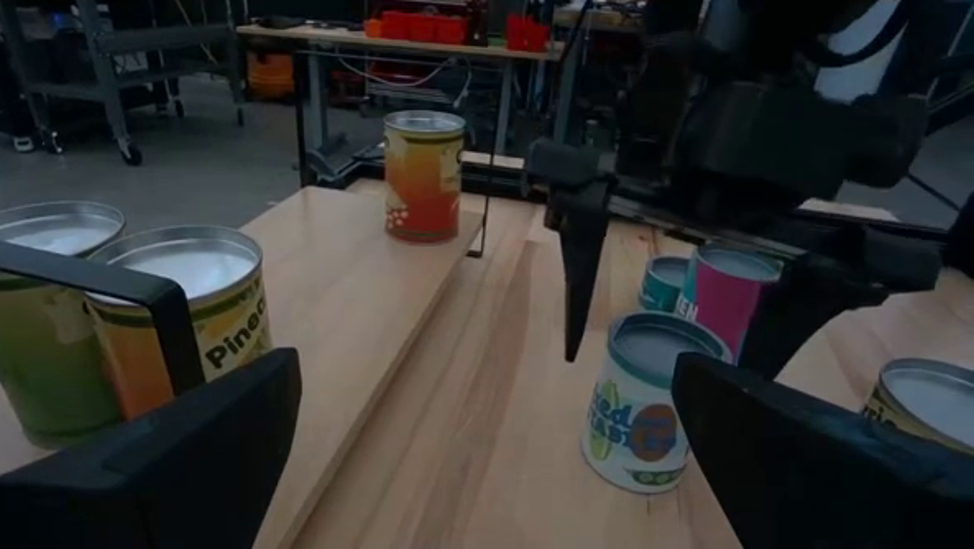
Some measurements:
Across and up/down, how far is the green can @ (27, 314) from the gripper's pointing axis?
You'd move 18.2 cm to the left and 2.8 cm down.
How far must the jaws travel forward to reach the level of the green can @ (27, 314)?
Something like 9.9 cm.
